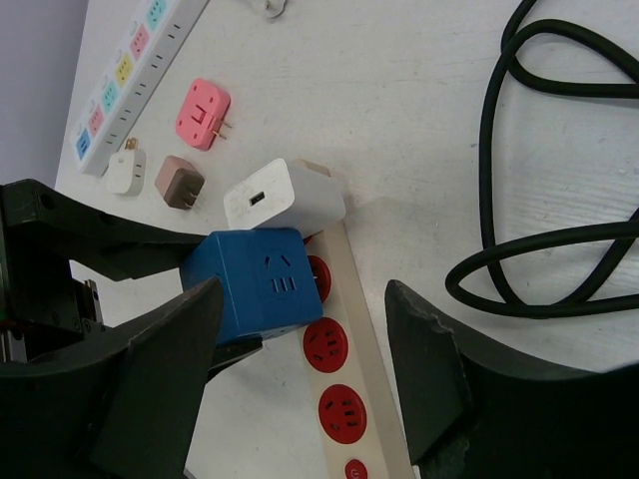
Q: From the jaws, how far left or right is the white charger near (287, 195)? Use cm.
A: left by 1.2 cm
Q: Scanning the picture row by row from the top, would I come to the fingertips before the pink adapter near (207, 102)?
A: no
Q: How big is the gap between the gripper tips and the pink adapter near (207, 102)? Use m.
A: 0.309 m
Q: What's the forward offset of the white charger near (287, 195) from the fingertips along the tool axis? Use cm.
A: 7.8 cm
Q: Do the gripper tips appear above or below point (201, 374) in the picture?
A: above
